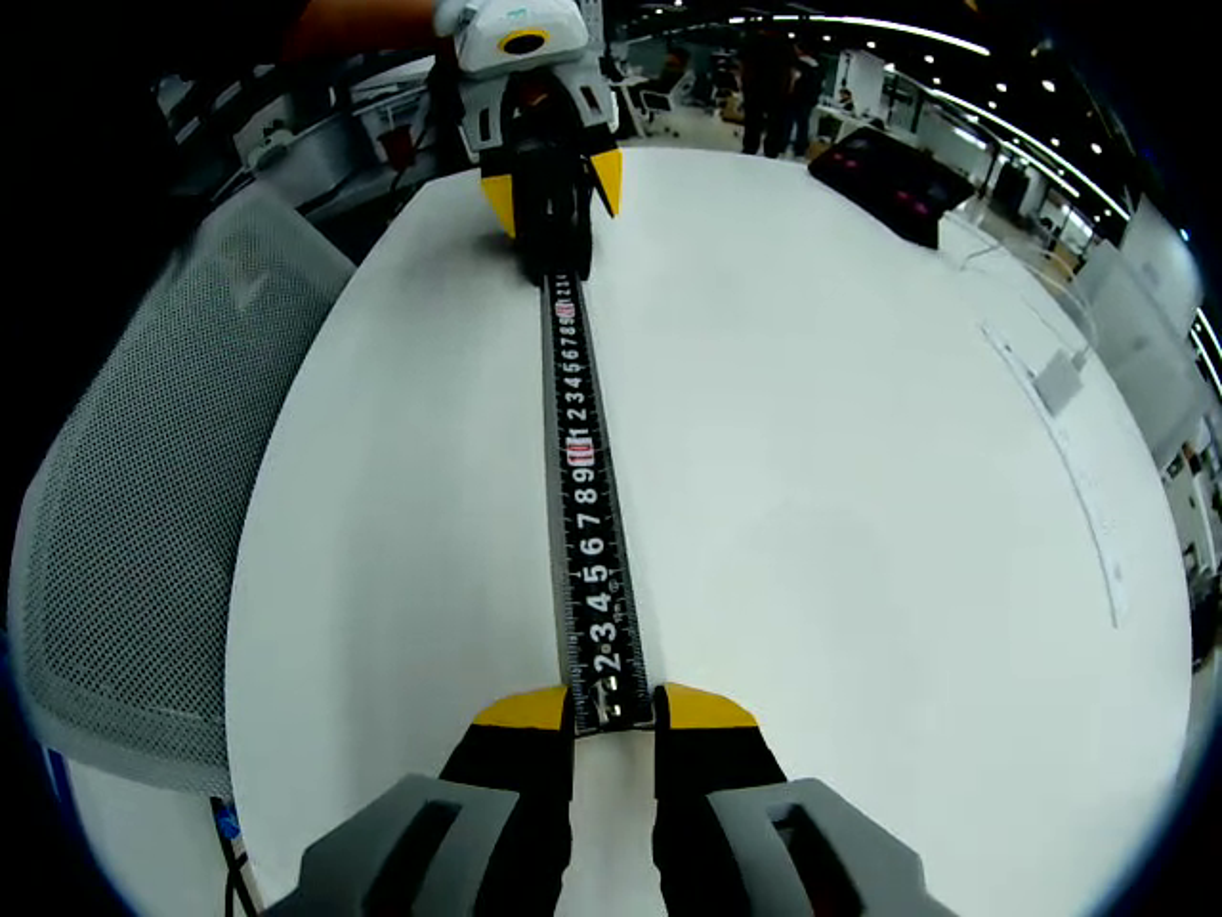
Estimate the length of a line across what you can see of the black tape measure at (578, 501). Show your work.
Actual size ≈ 2.4 cm
Endpoints: (553, 505), (615, 496)
Size in pixels = √((615 − 553)² + (505 − 496)²) = 63 px
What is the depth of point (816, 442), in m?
0.174
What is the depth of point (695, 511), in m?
0.159
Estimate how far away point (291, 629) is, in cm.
13.4
